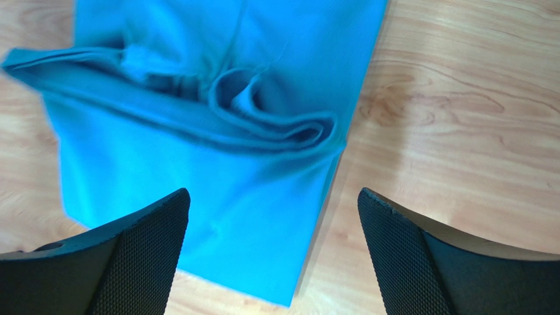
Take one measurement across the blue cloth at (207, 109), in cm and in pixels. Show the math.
True span ≈ 21.5 cm
Edges: (32, 50), (339, 155)
Span in the image = √((339 − 32)² + (155 − 50)²) = 324 px
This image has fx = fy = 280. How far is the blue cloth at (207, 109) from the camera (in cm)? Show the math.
Depth = focal length × true span ÷ span in the image = 280 × 21.5 ÷ 324 = 18.6 cm
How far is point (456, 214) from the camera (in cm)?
19.3
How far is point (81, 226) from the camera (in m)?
0.293
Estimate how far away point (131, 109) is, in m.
0.193
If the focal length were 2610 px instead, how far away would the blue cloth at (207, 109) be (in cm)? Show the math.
Depth = focal length × true span ÷ span in the image = 2610 × 21.5 ÷ 324 = 173.2 cm
